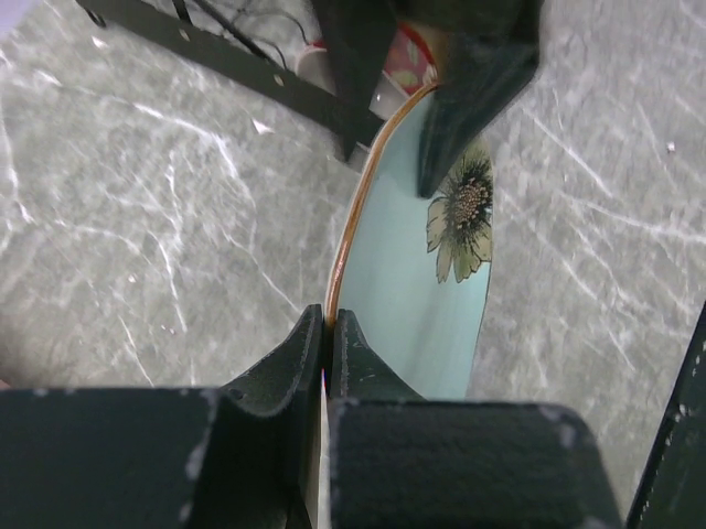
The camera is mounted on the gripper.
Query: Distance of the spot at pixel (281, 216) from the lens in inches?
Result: The camera is separated from the spot at pixel (281, 216) by 15.0 inches.
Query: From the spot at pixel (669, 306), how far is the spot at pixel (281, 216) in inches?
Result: Between the spot at pixel (669, 306) and the spot at pixel (281, 216), the distance is 13.3 inches.
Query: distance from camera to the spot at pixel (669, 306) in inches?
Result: From the viewpoint of this photo, the spot at pixel (669, 306) is 14.2 inches away.
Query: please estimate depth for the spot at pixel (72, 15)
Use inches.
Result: In camera coordinates, the spot at pixel (72, 15) has a depth of 17.3 inches.
